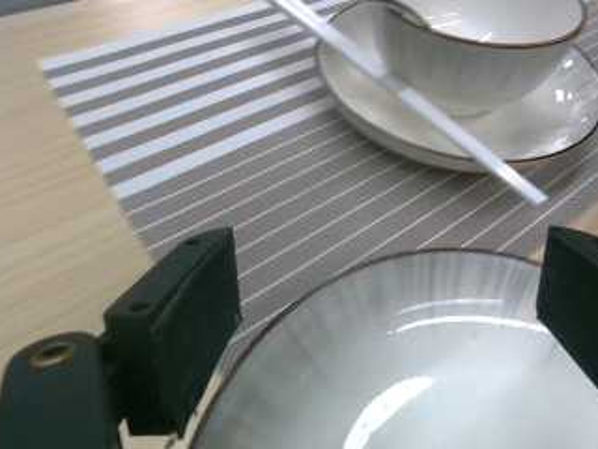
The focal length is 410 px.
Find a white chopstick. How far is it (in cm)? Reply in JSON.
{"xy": [380, 72], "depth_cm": 23.3}
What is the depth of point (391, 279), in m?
0.16
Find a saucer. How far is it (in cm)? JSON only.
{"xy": [529, 130], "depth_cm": 25.6}
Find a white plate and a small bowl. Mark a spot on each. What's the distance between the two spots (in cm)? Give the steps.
White plate: pixel (412, 360), depth ≈ 16.2 cm
Small bowl: pixel (473, 60), depth ≈ 19.4 cm
Difference in the image plane ≈ 13.7 cm
Depth difference = 19.4 − 16.2 = 3.2 cm
Distance = √(difference in the image plane² + depth difference²) = √(13.7² + 3.2²) = 14.1 cm
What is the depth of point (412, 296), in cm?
16.1
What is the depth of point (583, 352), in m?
0.08
